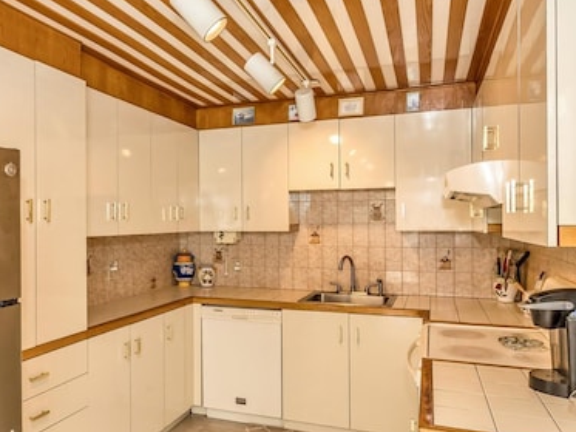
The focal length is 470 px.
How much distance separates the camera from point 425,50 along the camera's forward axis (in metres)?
2.68

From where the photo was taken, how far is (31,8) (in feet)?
6.33

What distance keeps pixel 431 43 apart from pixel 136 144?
1.81 metres

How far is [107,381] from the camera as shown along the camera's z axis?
244 cm

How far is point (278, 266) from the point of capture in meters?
3.82

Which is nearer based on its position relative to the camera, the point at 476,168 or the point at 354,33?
the point at 476,168

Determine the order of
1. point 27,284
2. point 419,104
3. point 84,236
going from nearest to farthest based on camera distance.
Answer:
point 27,284
point 84,236
point 419,104

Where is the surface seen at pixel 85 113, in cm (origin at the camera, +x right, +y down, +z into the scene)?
(-106, -53, 238)

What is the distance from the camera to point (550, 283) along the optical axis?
2.37m

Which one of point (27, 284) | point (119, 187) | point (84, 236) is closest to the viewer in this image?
point (27, 284)

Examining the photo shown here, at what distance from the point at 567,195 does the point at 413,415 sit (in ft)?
7.02

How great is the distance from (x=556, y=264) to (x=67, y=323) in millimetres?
2372

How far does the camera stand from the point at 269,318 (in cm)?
326

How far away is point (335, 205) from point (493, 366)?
1.99m

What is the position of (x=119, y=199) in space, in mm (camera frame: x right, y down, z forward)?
(-1031, -97, 2801)

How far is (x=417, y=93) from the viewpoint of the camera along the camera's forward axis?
3381mm

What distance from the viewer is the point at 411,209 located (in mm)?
3322

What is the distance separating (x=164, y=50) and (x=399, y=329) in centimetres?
214

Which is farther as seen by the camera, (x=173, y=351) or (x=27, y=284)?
(x=173, y=351)

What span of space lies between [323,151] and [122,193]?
1.46 metres

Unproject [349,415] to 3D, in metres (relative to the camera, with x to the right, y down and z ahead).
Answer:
(0.39, 1.30, 3.11)

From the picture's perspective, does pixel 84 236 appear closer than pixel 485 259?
Yes

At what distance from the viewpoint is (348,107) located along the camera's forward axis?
347cm
